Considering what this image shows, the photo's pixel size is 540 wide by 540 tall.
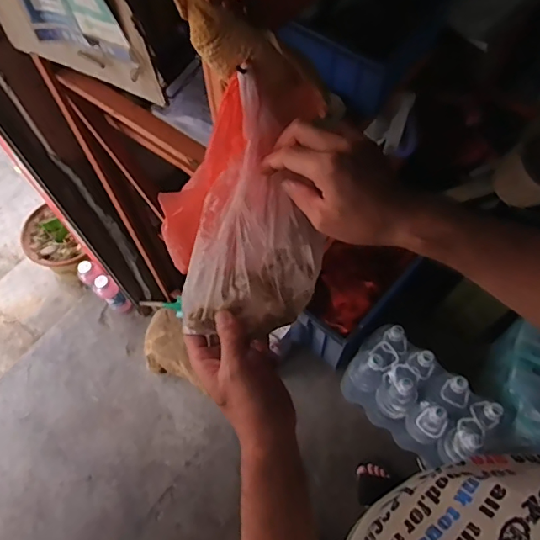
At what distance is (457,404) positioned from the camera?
129.7cm

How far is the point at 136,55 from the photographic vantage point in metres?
0.499

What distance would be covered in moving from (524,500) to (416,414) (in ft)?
3.532

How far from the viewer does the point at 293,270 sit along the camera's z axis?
0.473 meters

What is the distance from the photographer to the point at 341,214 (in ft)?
1.314

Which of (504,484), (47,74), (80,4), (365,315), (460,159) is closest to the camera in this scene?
(504,484)

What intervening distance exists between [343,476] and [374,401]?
0.327 metres

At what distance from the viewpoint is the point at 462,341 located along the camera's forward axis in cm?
200.4

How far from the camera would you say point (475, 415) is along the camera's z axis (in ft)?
4.184

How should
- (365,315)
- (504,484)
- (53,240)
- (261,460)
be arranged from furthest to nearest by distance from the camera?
(53,240), (365,315), (261,460), (504,484)

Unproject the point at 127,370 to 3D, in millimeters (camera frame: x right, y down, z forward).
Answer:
(-510, 360, 1703)

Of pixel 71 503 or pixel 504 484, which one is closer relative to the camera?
pixel 504 484

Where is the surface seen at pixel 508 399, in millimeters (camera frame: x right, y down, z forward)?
(676, 368, 1349)

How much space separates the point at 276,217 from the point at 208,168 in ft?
0.268

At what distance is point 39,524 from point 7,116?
4.155 ft

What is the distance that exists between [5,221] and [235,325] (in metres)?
2.318

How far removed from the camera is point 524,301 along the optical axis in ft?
1.327

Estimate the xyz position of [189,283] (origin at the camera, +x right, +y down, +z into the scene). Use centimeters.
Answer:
(-7.6, 1.3, 45.2)

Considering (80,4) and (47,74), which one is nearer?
(80,4)

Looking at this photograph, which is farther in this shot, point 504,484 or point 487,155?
point 487,155

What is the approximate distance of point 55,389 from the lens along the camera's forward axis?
166.2 cm

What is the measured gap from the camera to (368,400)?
1.456 metres

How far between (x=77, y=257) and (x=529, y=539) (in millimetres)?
1705
